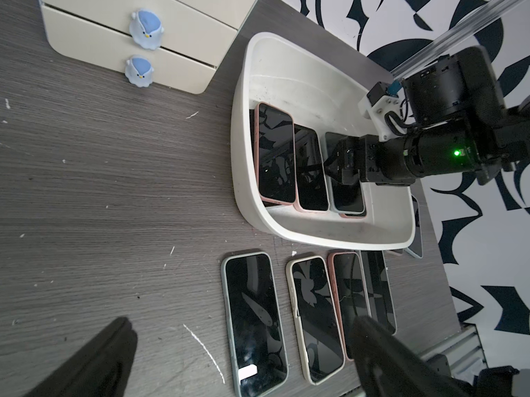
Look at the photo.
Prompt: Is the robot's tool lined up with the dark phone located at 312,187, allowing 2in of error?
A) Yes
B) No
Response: B)

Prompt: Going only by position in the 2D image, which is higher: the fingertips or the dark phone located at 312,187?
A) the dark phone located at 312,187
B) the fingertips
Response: A)

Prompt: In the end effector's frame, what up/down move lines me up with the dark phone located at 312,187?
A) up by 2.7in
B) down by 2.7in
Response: B)

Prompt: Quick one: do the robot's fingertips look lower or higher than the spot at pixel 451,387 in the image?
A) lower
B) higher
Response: B)

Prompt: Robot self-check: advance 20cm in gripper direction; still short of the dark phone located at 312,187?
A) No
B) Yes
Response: B)

